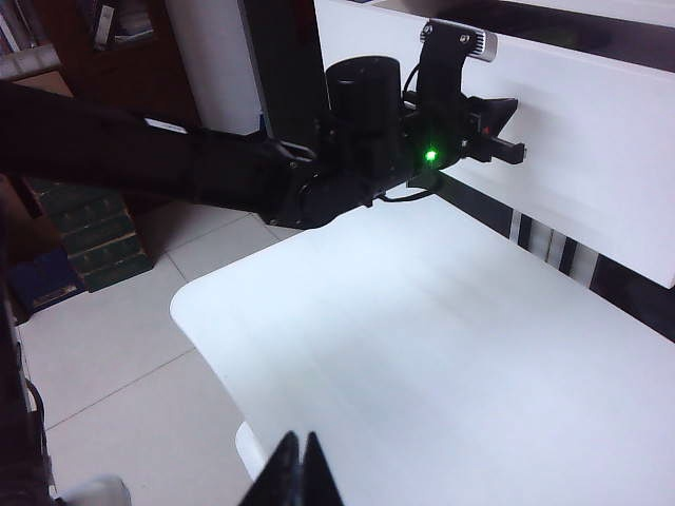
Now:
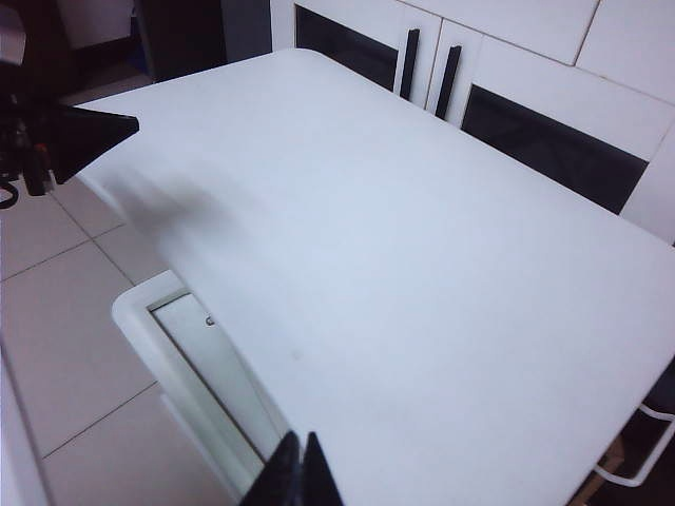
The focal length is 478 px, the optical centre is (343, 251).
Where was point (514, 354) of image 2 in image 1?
out of view
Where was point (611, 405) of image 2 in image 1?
out of view
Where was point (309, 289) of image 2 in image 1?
out of view
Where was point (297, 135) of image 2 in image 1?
[410, 306]
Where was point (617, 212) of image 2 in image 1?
out of view
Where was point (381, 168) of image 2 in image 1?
[501, 351]
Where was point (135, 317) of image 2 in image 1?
[256, 451]
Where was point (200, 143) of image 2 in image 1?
[315, 320]
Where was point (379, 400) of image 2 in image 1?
out of view
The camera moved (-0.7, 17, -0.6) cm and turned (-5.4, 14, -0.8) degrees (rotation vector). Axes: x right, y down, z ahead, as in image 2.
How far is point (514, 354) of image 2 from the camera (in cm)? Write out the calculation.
In image 1: out of view, so can't triangulate
Depth ≈ 42.0 cm
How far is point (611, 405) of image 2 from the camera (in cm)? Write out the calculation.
In image 1: out of view, so can't triangulate
Depth ≈ 39.1 cm
